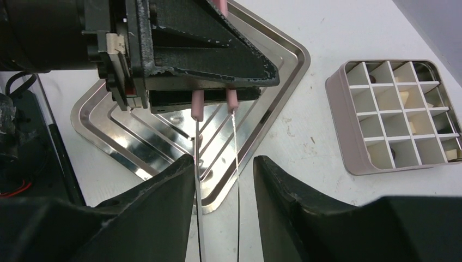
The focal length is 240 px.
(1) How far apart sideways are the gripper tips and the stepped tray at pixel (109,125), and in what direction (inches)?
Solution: I'd say 7.0 inches left.
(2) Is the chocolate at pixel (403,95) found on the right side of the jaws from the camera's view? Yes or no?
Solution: yes
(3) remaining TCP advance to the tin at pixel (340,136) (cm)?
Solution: Estimated 16.3 centimetres.
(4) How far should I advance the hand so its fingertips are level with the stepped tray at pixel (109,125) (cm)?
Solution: 15.1 centimetres ahead.
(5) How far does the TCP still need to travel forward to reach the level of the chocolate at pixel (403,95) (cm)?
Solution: The chocolate at pixel (403,95) is 22.0 centimetres ahead.
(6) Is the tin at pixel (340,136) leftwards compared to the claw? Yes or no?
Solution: no
